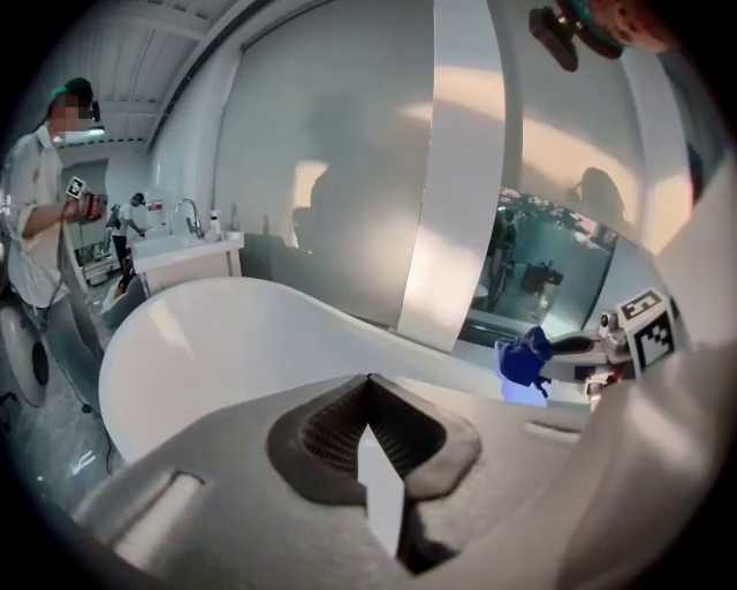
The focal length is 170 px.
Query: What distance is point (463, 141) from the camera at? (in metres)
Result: 0.348 m.
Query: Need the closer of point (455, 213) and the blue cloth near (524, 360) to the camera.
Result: The blue cloth near (524, 360).
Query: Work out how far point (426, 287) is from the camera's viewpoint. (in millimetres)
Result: 525 mm.
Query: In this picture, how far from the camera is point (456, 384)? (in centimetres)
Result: 51.3 cm.
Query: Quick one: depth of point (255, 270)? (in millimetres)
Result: 998 mm.
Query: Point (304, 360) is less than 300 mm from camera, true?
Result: No.
